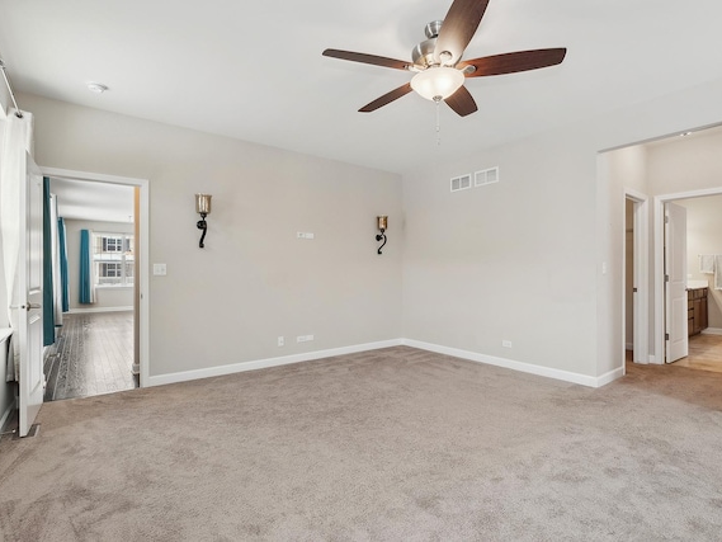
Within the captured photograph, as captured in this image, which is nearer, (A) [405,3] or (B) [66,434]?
(A) [405,3]

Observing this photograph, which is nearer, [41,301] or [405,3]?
[405,3]

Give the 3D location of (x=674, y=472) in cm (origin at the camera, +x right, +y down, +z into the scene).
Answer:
(177, 114, 223)

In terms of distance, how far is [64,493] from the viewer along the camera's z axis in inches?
83.2

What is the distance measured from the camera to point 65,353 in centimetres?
562

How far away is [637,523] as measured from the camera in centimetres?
179

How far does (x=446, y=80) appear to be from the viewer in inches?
87.9

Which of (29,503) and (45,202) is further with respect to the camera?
(45,202)

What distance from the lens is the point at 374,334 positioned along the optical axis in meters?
5.75

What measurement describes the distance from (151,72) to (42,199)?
5.52 feet

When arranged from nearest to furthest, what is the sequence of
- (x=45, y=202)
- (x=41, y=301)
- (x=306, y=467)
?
(x=306, y=467)
(x=41, y=301)
(x=45, y=202)

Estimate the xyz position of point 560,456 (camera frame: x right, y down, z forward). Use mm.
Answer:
(1229, 1142, 2445)

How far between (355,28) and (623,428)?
3285 mm

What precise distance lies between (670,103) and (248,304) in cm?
447

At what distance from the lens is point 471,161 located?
502 cm

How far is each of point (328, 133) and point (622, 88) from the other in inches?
107

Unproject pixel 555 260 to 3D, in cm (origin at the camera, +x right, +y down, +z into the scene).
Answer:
(204, -11, 416)

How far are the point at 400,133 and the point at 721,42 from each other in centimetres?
261

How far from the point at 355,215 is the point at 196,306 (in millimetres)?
2414

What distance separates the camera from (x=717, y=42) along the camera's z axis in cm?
256

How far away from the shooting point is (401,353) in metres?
5.40

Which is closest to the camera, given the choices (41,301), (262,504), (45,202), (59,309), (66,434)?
(262,504)

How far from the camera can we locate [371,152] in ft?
16.4
